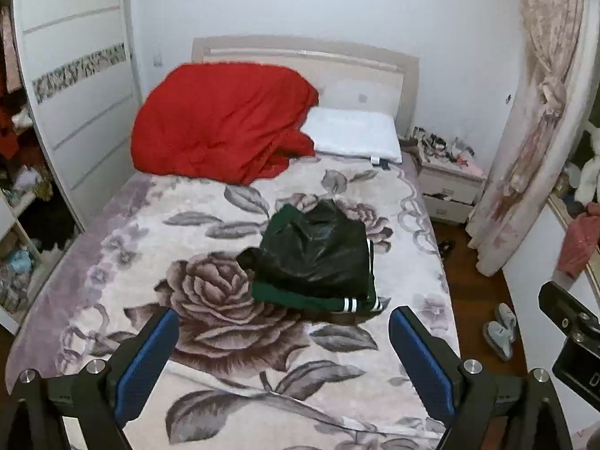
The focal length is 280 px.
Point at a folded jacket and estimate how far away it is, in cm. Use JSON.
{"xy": [315, 257], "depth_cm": 57.8}
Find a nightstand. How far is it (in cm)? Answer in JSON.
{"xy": [451, 184], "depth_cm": 122.0}
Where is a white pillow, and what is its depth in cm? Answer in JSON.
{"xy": [352, 136], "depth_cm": 116.0}
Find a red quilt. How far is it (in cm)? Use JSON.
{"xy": [221, 136], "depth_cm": 100.6}
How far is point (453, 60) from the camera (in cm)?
101.8
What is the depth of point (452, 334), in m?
0.573
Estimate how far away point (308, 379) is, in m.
0.511
